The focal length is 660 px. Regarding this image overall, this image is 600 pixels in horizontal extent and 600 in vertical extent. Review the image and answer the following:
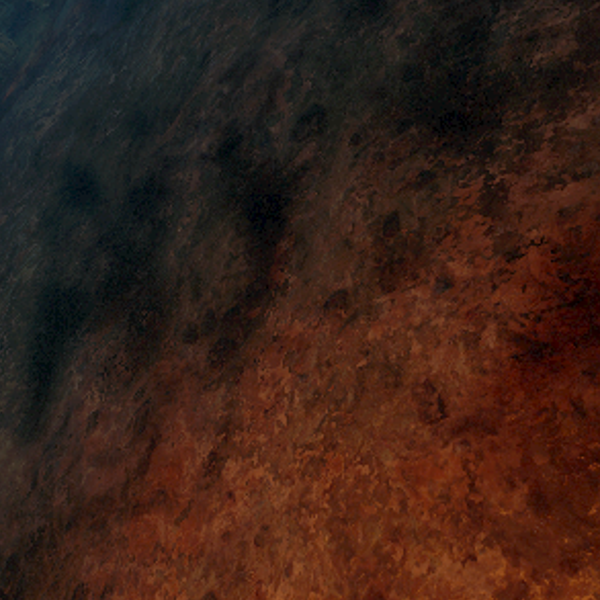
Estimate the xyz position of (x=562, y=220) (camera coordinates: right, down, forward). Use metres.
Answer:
(1.09, -0.33, 2.66)

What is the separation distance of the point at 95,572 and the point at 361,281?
2172 mm

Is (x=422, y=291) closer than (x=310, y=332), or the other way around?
(x=422, y=291)

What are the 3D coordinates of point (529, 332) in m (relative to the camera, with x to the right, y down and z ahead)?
(0.91, 0.13, 2.55)

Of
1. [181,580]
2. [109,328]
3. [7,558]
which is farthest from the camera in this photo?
[109,328]

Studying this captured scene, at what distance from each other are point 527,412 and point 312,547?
1.08m

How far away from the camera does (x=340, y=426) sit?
296 centimetres

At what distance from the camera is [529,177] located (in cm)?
290

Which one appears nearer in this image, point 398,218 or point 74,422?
point 398,218

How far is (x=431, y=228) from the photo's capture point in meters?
3.16

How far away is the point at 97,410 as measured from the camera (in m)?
4.50

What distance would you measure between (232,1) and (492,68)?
372 cm

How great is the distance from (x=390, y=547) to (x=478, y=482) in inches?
17.4

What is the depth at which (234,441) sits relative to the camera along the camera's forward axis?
3.44 m

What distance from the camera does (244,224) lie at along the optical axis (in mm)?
4397

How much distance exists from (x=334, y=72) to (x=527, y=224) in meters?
2.23

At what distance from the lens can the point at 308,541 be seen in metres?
2.82

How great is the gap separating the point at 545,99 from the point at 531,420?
1589 millimetres

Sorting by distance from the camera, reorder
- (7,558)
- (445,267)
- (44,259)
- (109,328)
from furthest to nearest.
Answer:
(44,259), (109,328), (7,558), (445,267)

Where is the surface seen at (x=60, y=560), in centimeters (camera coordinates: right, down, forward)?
(-141, 154, 397)

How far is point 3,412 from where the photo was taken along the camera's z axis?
533cm

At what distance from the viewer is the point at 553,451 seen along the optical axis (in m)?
2.29

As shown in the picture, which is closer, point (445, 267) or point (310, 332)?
point (445, 267)
